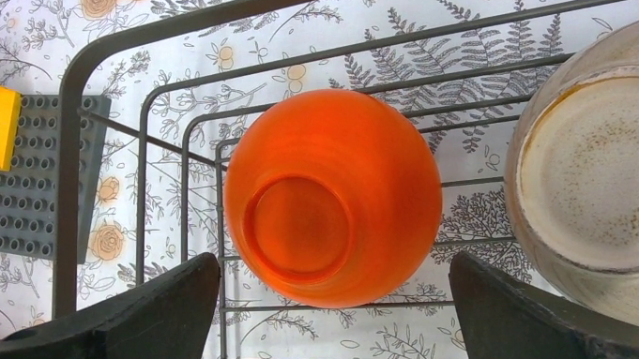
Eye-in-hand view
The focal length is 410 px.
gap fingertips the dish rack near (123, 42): 5.0 inches
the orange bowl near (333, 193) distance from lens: 6.2 inches
